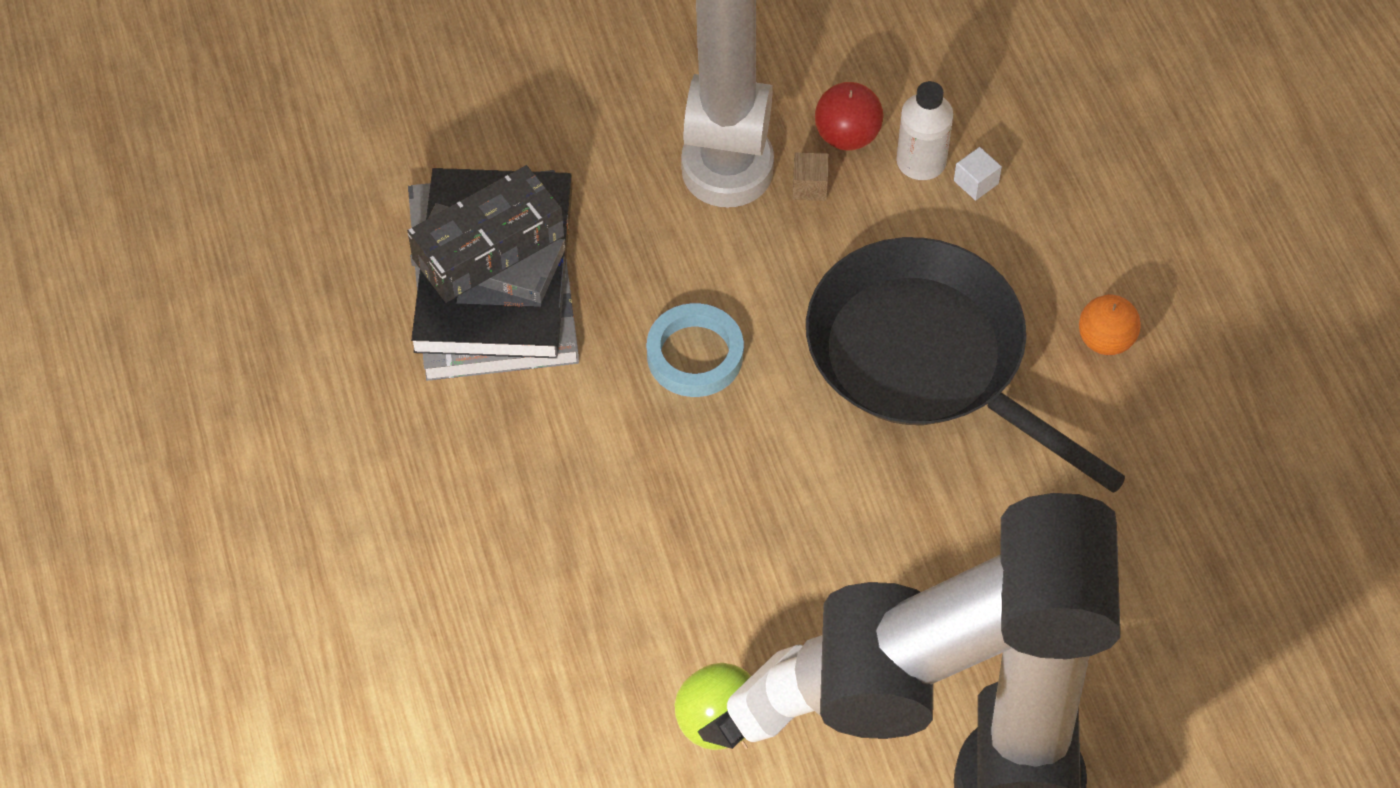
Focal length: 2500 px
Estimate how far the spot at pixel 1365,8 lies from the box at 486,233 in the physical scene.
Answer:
Close to 3.7 ft.
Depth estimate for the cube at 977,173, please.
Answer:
The cube at 977,173 sits about 9.3 ft away.
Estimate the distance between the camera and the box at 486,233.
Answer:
It's 8.8 ft away.
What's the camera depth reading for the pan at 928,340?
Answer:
The depth is 9.0 ft.
